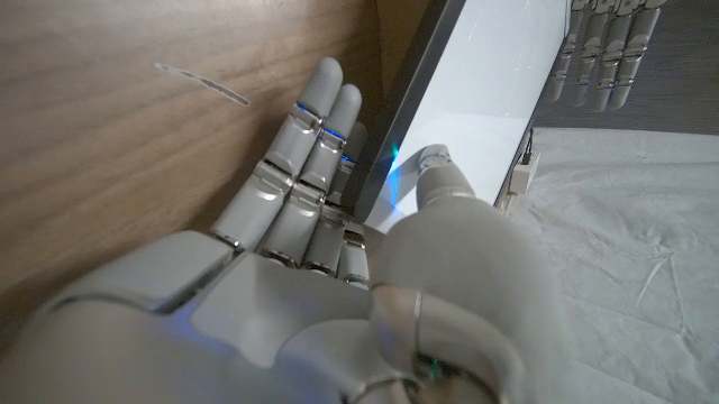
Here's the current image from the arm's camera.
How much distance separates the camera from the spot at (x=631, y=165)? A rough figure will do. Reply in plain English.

Maybe 743 millimetres.

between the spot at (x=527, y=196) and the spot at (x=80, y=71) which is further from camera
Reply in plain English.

The spot at (x=527, y=196) is deeper.

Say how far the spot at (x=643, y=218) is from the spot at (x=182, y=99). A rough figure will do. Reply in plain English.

Around 905 millimetres, point to point.

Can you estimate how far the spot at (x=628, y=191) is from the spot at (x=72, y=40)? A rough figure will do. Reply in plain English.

Somewhere around 1013 millimetres.

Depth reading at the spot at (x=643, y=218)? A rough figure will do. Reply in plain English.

It's roughly 593 millimetres from the lens.

